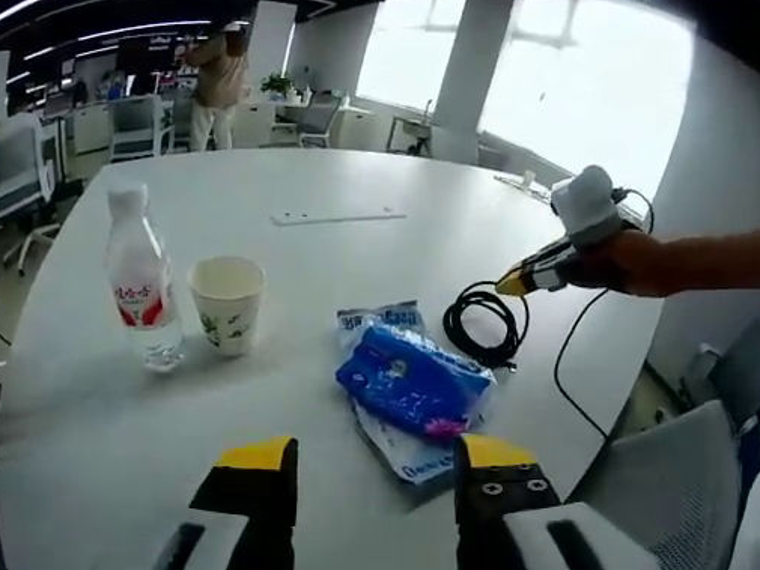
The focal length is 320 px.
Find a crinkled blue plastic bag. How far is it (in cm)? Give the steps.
Pixel: (422, 387)
Edges: (352, 353), (476, 415)
Apparent size = √((476 − 352)² + (415 − 353)²) = 139 px
Physical size ≈ 13.0 cm
Distance from the camera = focal length × physical size / apparent size = 320 × 13.0 / 139 = 29.9 cm
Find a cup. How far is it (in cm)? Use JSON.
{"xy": [224, 281], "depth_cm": 28.9}
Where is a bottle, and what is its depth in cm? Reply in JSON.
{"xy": [137, 262], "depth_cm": 18.5}
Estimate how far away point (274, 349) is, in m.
0.312
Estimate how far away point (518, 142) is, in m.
2.468
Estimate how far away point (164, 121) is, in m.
1.857
